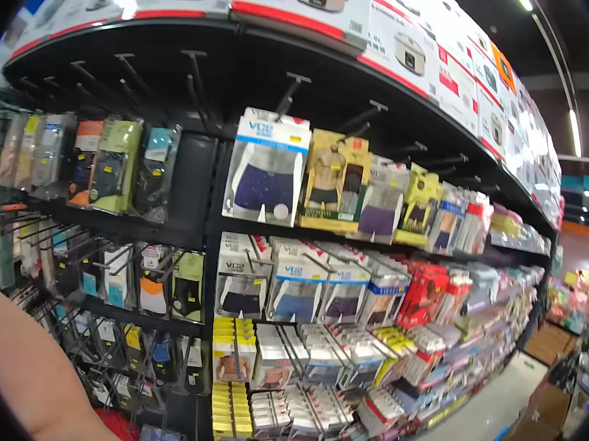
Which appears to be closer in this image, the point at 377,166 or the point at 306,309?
the point at 377,166

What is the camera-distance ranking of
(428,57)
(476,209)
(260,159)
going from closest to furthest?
1. (260,159)
2. (428,57)
3. (476,209)

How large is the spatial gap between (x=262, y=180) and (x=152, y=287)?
1.621 feet

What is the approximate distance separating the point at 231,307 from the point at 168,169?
1.304ft

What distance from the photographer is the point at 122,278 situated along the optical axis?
507mm

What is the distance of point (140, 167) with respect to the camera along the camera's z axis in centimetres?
49.5

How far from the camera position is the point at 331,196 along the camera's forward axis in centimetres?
47.1

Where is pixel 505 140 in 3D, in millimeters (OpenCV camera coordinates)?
(853, -322, 567)

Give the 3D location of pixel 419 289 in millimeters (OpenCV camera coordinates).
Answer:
(387, 219, 604)

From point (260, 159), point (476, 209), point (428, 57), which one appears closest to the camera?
point (260, 159)

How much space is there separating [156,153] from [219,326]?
54.0cm

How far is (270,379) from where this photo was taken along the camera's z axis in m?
0.59

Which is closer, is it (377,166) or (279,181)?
(279,181)

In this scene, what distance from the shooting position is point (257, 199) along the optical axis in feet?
1.29

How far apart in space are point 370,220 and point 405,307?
13.57 inches

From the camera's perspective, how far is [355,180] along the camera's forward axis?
1.541ft

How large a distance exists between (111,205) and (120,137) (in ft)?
0.59

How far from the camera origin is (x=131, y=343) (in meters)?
0.56

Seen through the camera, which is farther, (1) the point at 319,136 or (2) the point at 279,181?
(1) the point at 319,136

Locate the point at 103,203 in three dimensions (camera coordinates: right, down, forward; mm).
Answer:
(-491, -39, 426)

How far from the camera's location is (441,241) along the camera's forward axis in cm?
57.0

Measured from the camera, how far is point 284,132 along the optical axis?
15.05 inches

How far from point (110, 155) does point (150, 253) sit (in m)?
0.29
